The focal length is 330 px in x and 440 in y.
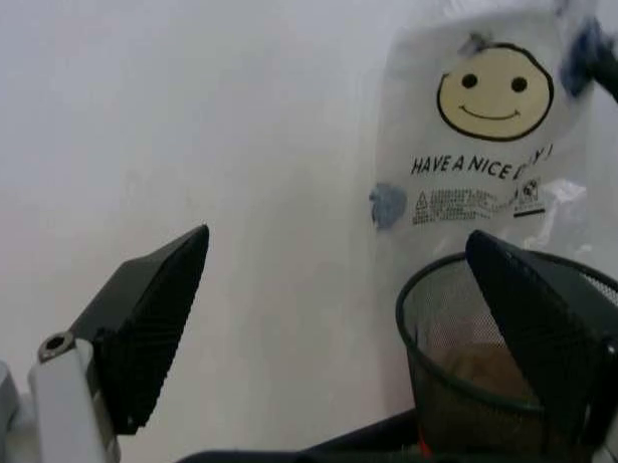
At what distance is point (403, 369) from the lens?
522 millimetres

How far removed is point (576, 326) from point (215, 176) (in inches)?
14.83

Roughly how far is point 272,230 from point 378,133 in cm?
16.7

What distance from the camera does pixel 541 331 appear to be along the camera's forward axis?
0.086 meters

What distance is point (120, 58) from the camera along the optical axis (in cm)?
35.4

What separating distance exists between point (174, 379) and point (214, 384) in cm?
5.5

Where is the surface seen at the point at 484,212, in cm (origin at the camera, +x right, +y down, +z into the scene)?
(25.8, -2.1, 47.6)

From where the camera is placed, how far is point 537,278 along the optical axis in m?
0.089

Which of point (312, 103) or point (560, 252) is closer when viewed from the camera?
point (312, 103)

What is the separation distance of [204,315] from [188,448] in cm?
17.0

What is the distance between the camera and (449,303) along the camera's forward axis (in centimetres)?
47.5

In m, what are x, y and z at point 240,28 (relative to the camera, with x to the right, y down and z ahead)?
(-0.077, -0.171, 0.368)

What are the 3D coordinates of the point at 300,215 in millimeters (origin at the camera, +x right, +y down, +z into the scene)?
(-10, -16, 432)

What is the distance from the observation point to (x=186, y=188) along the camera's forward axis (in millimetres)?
398

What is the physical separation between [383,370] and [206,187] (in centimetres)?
33.9

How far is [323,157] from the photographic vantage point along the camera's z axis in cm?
41.9

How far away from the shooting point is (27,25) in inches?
13.08

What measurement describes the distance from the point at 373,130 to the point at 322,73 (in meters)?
0.085

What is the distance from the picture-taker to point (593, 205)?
1.678 ft

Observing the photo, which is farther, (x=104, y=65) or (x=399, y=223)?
(x=399, y=223)
